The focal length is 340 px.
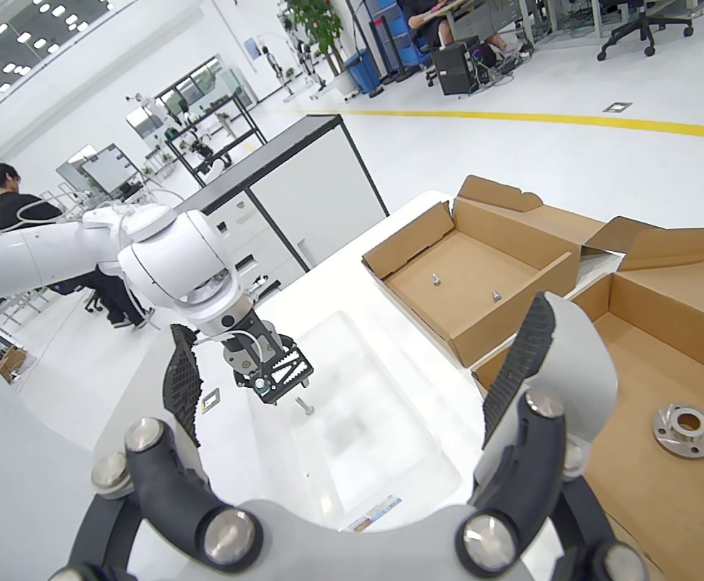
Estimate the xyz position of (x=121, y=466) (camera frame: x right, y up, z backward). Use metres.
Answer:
(-0.049, -0.037, -0.071)

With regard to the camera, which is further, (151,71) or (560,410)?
(151,71)

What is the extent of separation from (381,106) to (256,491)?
4817 mm

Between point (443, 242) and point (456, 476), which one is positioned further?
point (443, 242)

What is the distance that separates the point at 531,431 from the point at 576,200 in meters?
1.989

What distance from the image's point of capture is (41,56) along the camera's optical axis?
14.799ft

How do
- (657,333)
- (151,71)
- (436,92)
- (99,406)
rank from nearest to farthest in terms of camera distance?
1. (657,333)
2. (99,406)
3. (436,92)
4. (151,71)

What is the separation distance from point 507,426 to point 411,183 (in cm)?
271.4

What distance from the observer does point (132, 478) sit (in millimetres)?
69

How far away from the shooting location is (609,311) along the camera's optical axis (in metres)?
0.433

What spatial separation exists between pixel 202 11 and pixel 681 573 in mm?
6566

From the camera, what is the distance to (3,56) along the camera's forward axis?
437.2 cm

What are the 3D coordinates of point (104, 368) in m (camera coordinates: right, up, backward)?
(-2.103, -0.651, -2.873)

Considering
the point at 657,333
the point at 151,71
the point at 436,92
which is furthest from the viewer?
the point at 151,71

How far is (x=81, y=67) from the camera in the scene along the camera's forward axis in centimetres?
461.7

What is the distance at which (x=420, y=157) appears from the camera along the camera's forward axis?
9.529ft

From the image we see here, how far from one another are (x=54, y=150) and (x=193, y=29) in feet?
8.661

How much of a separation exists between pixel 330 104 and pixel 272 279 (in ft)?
14.890

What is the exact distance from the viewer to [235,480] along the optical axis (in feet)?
1.785

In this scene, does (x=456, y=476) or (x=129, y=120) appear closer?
(x=456, y=476)

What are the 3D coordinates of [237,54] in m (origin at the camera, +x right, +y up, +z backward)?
(-1.720, 3.478, -5.091)

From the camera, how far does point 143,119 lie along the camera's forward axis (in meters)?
5.060

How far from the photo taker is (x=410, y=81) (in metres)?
4.697
